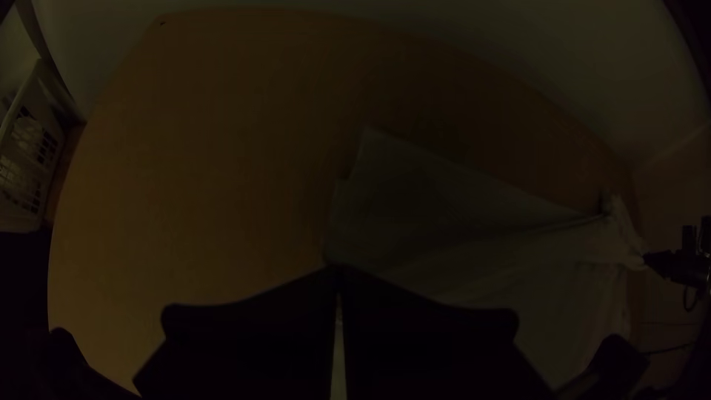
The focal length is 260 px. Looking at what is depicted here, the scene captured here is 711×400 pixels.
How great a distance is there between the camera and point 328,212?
0.172 meters

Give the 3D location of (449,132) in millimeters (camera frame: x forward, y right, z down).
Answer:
(220, 104, -67)

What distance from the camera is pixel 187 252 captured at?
0.481 feet

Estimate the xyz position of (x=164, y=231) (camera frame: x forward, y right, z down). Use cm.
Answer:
(14.7, -12.1, 2.0)

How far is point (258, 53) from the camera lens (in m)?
0.210

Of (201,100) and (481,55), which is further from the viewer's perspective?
(481,55)

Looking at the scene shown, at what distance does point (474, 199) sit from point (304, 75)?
0.178 metres

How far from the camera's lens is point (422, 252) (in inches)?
6.23

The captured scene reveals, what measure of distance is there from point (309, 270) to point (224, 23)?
0.281m

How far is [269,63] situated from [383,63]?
11.4cm

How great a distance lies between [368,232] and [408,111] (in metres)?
0.127

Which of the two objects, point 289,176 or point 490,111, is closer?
point 289,176

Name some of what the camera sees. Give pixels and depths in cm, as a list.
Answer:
- shirt (444, 222): 16.7 cm

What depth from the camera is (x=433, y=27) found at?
0.272m

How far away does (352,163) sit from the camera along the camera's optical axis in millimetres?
188

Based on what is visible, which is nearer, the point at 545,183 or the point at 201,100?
the point at 201,100

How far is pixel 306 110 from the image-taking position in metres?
0.197

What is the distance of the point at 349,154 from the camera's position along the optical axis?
0.191 metres
